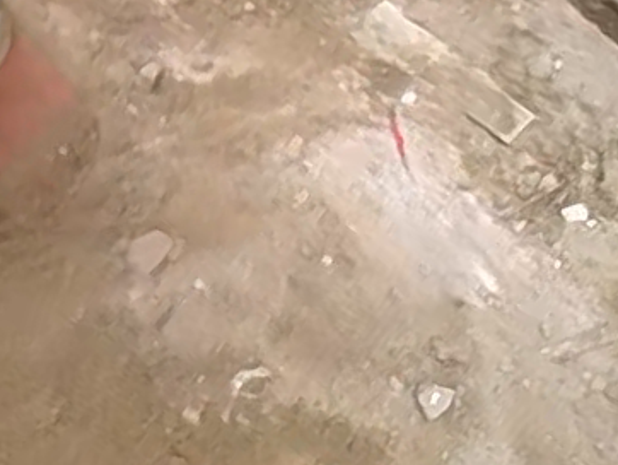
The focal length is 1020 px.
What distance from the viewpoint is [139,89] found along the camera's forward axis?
2.947 feet

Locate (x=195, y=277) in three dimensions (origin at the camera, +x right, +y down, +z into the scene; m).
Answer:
(-0.092, 0.037, 0.820)

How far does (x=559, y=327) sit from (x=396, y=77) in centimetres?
25.0

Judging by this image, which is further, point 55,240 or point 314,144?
point 314,144

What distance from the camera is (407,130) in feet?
2.860

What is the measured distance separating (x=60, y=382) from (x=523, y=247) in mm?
393

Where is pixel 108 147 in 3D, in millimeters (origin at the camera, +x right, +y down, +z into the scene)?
(-169, -71, 860)

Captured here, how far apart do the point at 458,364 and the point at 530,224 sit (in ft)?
0.474

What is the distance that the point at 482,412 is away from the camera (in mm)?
795

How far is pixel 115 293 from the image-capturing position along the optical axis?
0.817 metres

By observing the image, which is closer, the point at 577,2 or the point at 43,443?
the point at 43,443

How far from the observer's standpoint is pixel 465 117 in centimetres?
87.0

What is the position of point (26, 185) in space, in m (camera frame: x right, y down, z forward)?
(-0.234, -0.039, 0.846)

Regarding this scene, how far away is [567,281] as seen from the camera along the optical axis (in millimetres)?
845

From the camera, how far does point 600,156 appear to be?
0.846m

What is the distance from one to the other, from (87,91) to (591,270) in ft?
1.489

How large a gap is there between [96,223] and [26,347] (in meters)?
0.128

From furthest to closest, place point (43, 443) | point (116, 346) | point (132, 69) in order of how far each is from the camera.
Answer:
point (132, 69) > point (116, 346) > point (43, 443)

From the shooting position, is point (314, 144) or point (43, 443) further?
point (314, 144)

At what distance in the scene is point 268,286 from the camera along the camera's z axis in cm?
81.5

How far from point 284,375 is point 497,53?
0.322 metres

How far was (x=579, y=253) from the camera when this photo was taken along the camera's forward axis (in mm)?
844

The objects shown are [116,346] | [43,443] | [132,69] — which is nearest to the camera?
[43,443]
